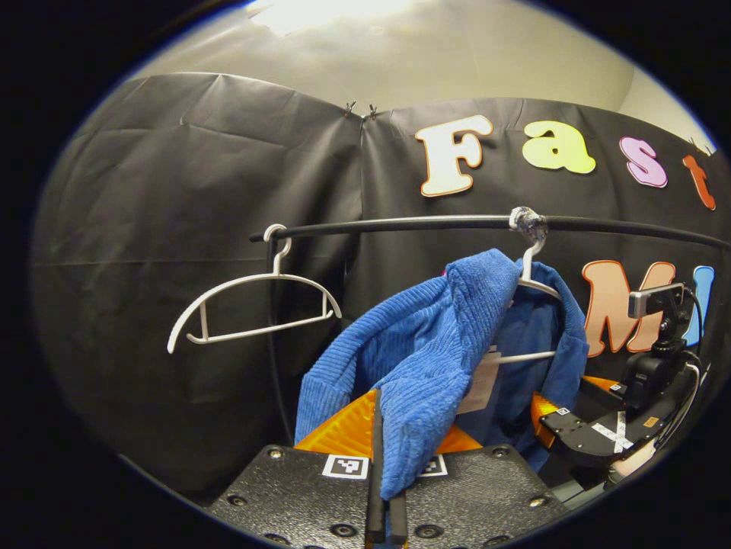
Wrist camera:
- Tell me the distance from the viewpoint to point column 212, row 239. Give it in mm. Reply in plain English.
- From where the picture was taken, point column 212, row 239 is about 465mm away.
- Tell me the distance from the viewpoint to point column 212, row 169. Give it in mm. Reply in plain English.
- From where the picture was taken, point column 212, row 169 is about 456mm away.
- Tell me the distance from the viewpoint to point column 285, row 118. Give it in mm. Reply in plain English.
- From where the picture was taken, point column 285, row 118 is about 620mm away.
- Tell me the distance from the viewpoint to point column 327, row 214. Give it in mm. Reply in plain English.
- From where the picture was taken, point column 327, row 214 is about 736mm away.
